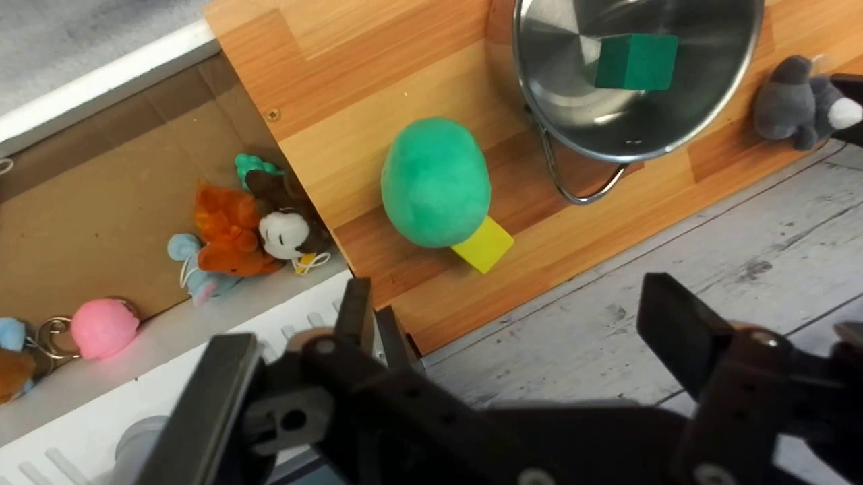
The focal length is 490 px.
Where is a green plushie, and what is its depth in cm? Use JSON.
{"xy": [435, 178], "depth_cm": 23.8}
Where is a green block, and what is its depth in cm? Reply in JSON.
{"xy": [636, 62], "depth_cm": 25.9}
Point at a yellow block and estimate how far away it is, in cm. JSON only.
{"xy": [484, 247], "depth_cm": 29.0}
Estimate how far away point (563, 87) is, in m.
0.286
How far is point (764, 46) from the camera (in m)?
0.310
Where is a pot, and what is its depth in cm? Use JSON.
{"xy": [708, 93], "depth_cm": 25.4}
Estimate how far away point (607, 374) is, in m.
0.253
